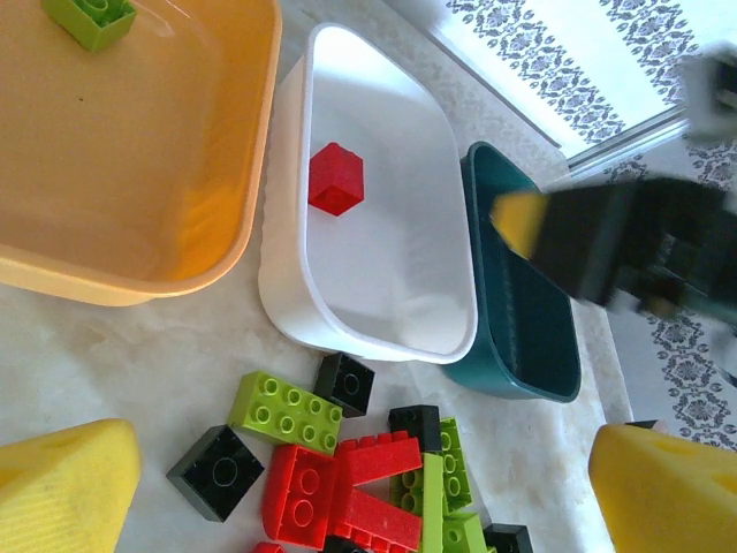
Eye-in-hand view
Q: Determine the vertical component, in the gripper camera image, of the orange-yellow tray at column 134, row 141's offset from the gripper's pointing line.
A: Up 0.030 metres
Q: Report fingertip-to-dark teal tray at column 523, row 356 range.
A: About 0.419 metres
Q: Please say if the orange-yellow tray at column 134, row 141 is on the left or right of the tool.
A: Left
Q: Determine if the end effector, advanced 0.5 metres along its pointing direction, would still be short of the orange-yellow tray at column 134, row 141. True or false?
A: False
